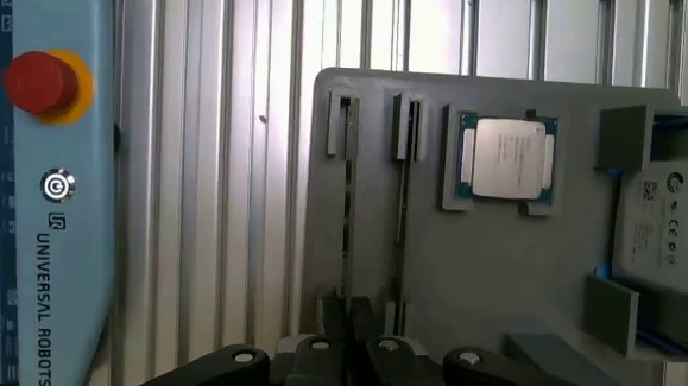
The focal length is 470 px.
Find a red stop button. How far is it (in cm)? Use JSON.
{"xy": [39, 82], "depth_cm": 21.1}
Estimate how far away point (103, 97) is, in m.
0.23
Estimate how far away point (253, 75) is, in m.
0.27
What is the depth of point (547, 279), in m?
0.27
